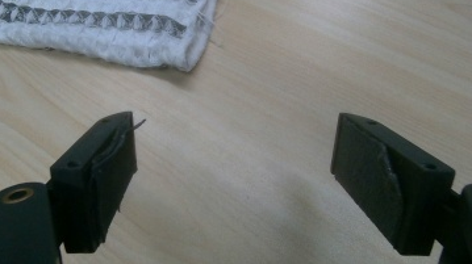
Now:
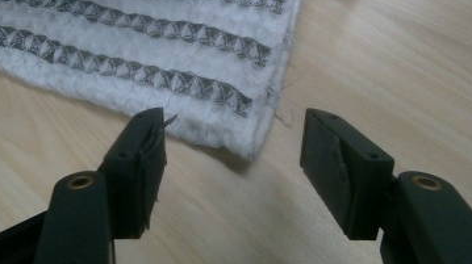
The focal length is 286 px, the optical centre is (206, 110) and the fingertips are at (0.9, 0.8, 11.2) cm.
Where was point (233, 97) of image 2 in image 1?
[170, 25]
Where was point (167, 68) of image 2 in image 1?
[112, 12]
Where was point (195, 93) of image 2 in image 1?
[137, 28]
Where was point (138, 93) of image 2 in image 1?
[88, 33]
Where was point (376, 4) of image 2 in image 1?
out of view
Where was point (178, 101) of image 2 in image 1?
[122, 35]
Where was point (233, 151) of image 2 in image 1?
[170, 63]
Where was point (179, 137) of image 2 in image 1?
[127, 64]
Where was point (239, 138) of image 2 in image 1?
[174, 51]
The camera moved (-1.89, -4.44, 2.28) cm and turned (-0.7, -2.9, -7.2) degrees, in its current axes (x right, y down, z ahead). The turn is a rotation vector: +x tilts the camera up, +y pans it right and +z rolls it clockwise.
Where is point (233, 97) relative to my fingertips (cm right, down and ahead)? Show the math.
In image 1: (170, 25)
Lens distortion: small
With the camera's turn undone = (170, 25) rotated by (0.7, 2.9, 7.2) degrees = (196, 19)
Parallax in y = 19 - 97 = -78 px
Pixels from centre = 19 - 110 = -91 px
Depth = (focal length × move down - pixels from centre × move ahead) / parallax = (286 × (-4.44) - (-91) × 2.28) / (-78) = (-1269.84 - (-207.48)) / (-78) = -1062.36 / (-78) = 13.6 cm
Right of the camera = (x - centre x) × depth / focal length = (233 - 206) × 13.6 / 286 = 1.3 cm
Down from the camera = (y - centre y) × depth / focal length = (97 - 110) × 13.6 / 286 = -0.6 cm
From the fingertips = (right, down, depth) - fingertips = (1.3, -0.6, 13.6) - (0.9, 0.8, 11.2) = (0.4, -1.4, 2.4) cm
Would closing now pinch that exact spot? no
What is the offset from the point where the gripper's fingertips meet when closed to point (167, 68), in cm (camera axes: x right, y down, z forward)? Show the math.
In image 1: (112, 12)
Lens distortion: small
With the camera's turn undone = (112, 12) rotated by (0.7, 2.9, 7.2) degrees = (140, -1)
Parallax in y = -1 - 68 = -69 px
Pixels from centre = -1 - 110 = -111 px
Depth = (focal length × move down - pixels from centre × move ahead) / parallax = (286 × (-4.44) - (-111) × 2.28) / (-69) = (-1269.84 - (-253.08)) / (-69) = -1016.76 / (-69) = 14.7 cm
Right of the camera = (x - centre x) × depth / focal length = (167 - 206) × 14.7 / 286 = -2.0 cm
Down from the camera = (y - centre y) × depth / focal length = (68 - 110) × 14.7 / 286 = -2.2 cm
From the fingertips = (right, down, depth) - fingertips = (-2.0, -2.2, 14.7) - (0.9, 0.8, 11.2) = (-2.9, -3.0, 3.5) cm
Would closing now pinch that exact spot? no
